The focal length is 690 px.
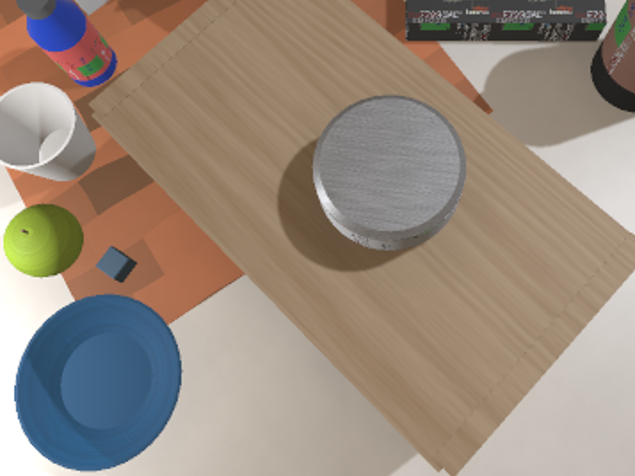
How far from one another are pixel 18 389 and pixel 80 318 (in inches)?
3.06

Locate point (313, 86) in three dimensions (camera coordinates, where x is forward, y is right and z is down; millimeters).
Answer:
(427, -2, -95)

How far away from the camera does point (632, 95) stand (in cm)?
63.4

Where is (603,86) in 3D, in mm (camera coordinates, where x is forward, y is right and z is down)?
(657, 283, -150)

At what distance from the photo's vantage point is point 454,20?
665 mm

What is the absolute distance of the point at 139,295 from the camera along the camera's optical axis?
2.221 ft

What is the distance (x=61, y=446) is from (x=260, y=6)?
1.401 ft

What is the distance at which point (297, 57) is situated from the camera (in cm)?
43.2

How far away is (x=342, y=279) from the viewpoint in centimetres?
39.8

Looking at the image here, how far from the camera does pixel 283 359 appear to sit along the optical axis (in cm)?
65.0

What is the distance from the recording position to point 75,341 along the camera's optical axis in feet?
2.188

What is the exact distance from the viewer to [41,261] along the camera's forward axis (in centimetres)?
63.9

